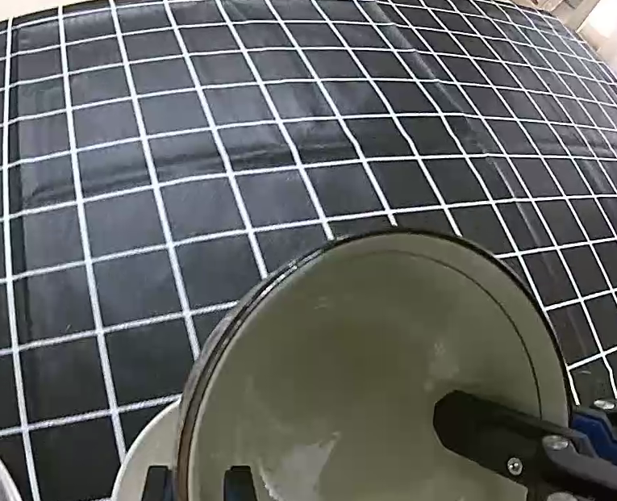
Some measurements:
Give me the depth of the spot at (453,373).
roughly 0.145 m
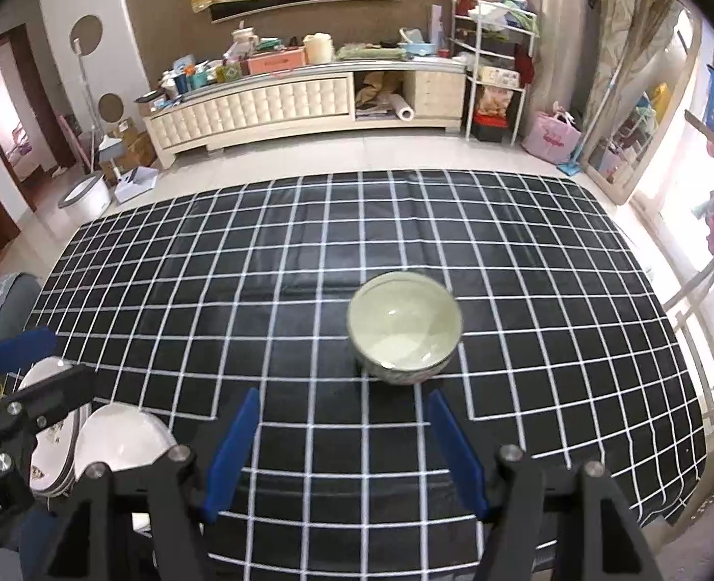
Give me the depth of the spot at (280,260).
roughly 0.391 m
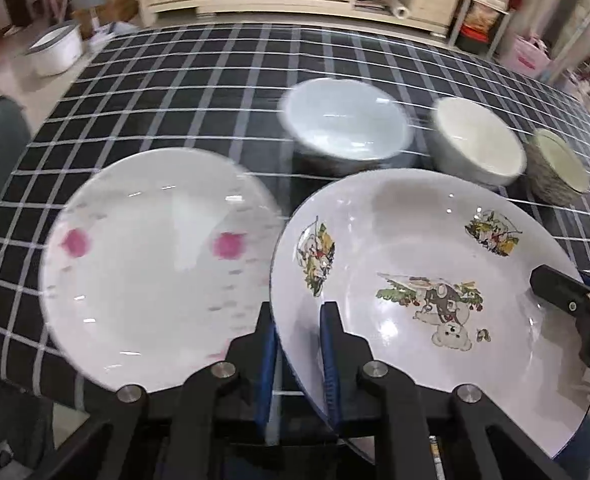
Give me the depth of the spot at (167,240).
roughly 0.217 m
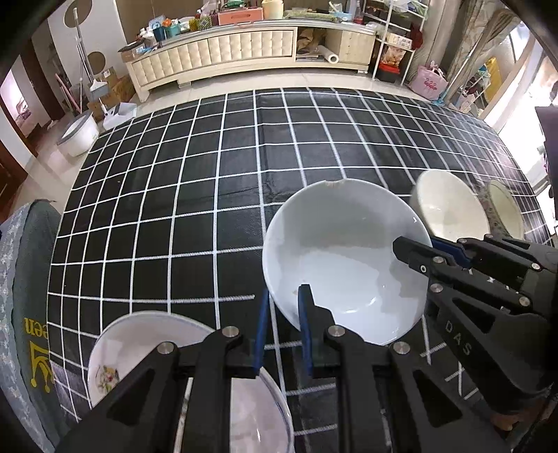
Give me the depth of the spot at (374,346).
roughly 0.069 m
